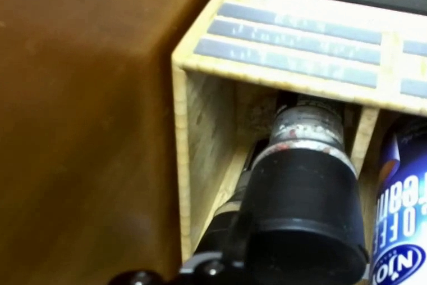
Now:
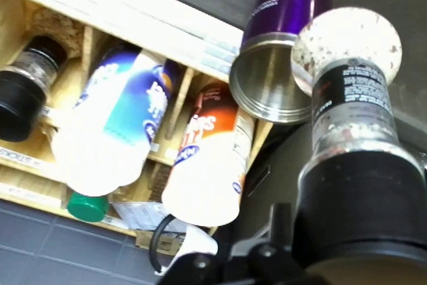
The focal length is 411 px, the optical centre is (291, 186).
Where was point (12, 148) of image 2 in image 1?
out of view
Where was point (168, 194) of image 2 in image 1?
out of view
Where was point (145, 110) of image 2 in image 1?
out of view
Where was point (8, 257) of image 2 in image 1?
out of view
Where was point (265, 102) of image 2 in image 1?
out of view
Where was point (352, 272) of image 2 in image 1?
moved
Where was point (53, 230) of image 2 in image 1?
out of view
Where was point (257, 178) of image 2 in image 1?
out of view
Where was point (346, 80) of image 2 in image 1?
out of view
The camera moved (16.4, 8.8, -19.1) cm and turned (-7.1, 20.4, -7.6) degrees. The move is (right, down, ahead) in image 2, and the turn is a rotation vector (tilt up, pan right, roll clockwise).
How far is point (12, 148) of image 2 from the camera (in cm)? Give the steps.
Same point in image 1: out of view, so can't triangulate
Estimated depth ≈ 48.8 cm
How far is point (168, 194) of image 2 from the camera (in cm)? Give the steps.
Same point in image 1: out of view, so can't triangulate
Estimated depth ≈ 39.8 cm
